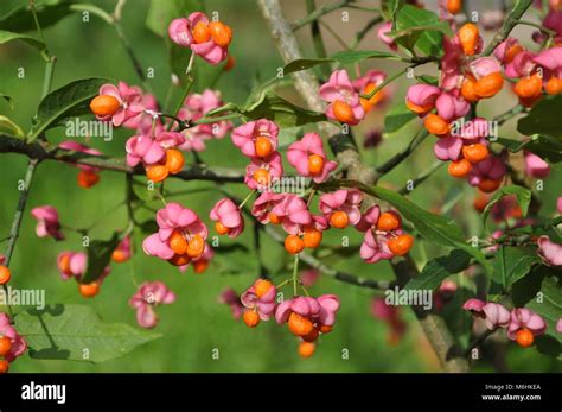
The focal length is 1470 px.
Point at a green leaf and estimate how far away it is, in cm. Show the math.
Location: (423, 221)
Opposite edges: (338, 181), (491, 266)
Apparent span = sqrt((491 - 338)^2 + (266 - 181)^2) = 175 px
True span ≈ 4.2 cm
Distance = focal length * true span / apparent span = 1470 * 4.2 / 175 = 35.3 cm
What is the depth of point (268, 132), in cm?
37.5
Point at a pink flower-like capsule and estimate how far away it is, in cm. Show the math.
Location: (177, 235)
Opposite edges: (157, 257), (196, 214)
Apparent span = sqrt((196 - 157)^2 + (257 - 214)^2) = 58 px
True span ≈ 1.5 cm
Distance = focal length * true span / apparent span = 1470 * 1.5 / 58 = 38.0 cm
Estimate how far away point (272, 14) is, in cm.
43.6
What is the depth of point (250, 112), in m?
0.372
